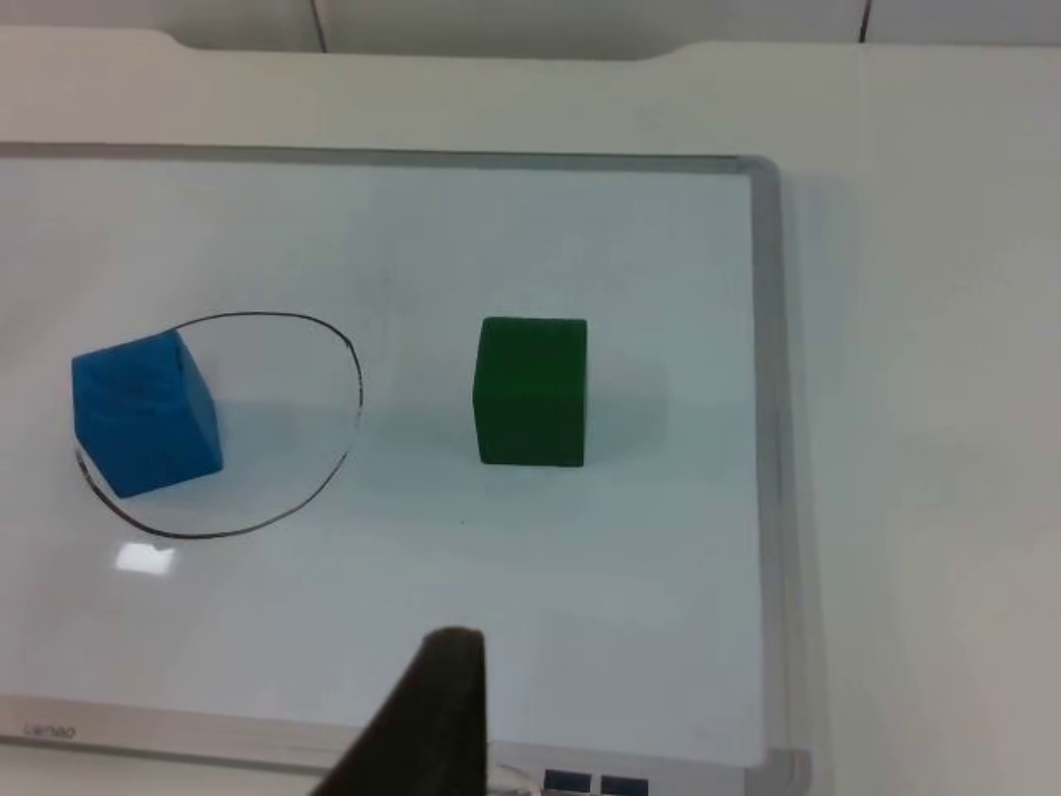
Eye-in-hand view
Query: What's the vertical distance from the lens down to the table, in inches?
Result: 14.7
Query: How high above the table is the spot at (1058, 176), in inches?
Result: 0.0
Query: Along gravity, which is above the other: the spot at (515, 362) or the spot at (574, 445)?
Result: spot at (515, 362)
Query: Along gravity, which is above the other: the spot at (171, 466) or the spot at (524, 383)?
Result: spot at (524, 383)
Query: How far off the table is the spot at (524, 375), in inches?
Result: 2.2
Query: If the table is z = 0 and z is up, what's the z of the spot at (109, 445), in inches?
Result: 1.8
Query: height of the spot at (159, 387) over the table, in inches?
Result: 2.2
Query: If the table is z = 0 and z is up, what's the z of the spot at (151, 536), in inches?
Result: 0.0
